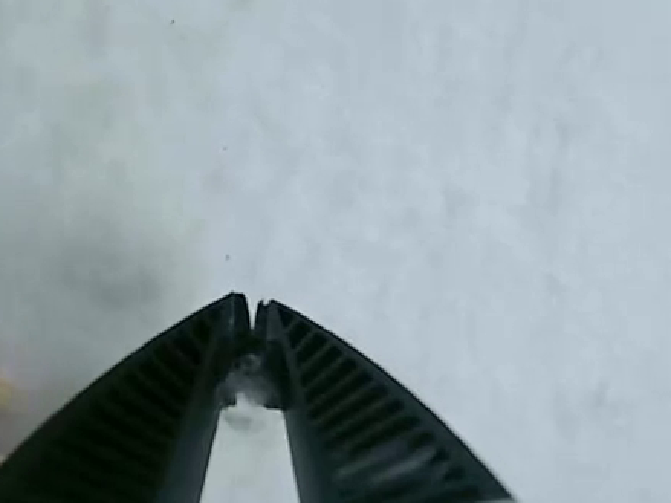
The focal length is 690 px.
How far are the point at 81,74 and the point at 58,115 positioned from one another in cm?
1.4

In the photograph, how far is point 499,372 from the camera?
0.21 metres

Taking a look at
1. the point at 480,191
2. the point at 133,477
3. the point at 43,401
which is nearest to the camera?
the point at 133,477

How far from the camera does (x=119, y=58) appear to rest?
0.18m

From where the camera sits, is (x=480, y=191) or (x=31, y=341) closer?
(x=31, y=341)

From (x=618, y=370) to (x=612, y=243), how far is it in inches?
1.66

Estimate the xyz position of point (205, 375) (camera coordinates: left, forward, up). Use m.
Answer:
(0.021, 0.113, -0.020)

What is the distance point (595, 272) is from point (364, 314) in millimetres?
86

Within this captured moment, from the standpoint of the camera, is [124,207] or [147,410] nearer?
[147,410]

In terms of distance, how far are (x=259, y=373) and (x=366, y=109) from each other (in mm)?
113

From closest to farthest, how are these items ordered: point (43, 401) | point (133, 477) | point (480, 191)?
point (133, 477)
point (43, 401)
point (480, 191)

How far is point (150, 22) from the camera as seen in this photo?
0.19 m

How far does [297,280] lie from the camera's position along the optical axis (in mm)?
193

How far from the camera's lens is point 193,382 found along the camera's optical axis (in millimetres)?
111

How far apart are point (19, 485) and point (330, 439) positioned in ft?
0.14

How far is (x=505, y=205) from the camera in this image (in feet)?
0.75

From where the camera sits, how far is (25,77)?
0.572 feet

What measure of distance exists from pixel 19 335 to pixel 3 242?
0.02 meters

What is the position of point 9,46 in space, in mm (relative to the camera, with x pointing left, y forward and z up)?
(85, 175, 54)

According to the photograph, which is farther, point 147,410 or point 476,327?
point 476,327

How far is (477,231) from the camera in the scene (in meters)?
0.22

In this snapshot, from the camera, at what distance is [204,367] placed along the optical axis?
0.373 ft

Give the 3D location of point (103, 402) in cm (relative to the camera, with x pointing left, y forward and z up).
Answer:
(3.5, 10.3, -2.3)
